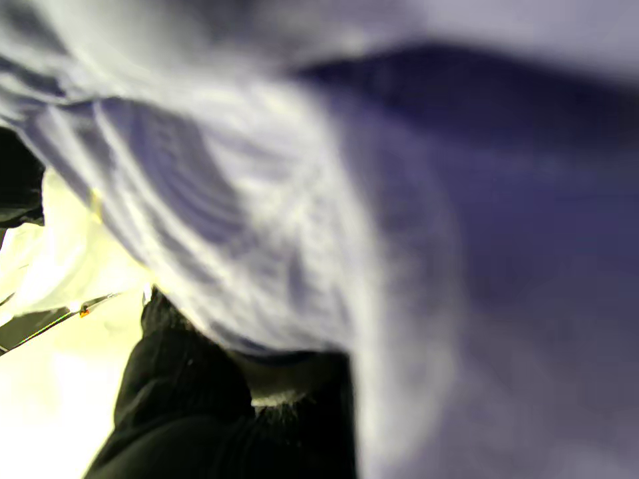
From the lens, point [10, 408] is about 80 cm away.
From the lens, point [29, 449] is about 74 cm away.
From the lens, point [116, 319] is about 88 cm away.
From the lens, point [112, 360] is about 80 cm away.
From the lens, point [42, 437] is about 75 cm away.
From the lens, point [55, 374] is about 82 cm away.
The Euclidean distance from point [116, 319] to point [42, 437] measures 28 cm.
